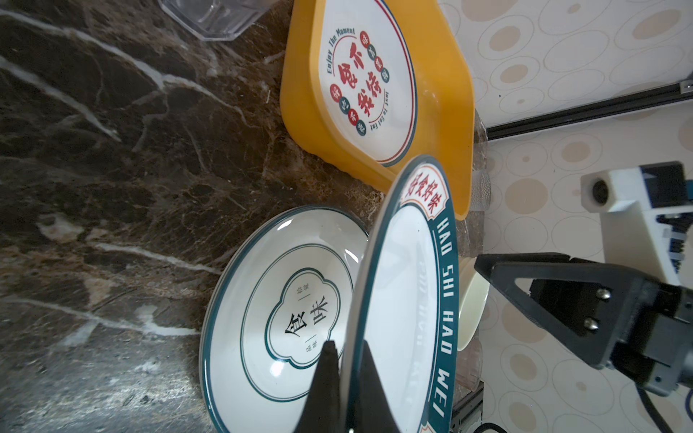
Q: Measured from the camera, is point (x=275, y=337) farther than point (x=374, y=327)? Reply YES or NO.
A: YES
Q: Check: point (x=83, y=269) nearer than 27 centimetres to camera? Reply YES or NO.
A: YES
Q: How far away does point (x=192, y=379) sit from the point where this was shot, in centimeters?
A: Somewhere near 17.5 centimetres.
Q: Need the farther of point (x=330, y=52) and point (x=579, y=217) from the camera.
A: The farther one is point (x=579, y=217).
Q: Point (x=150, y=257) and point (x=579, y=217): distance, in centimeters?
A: Close to 89.3 centimetres.
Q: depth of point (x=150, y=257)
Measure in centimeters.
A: Approximately 15.8 centimetres.
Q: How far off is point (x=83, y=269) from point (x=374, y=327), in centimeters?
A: The distance is about 17.1 centimetres.
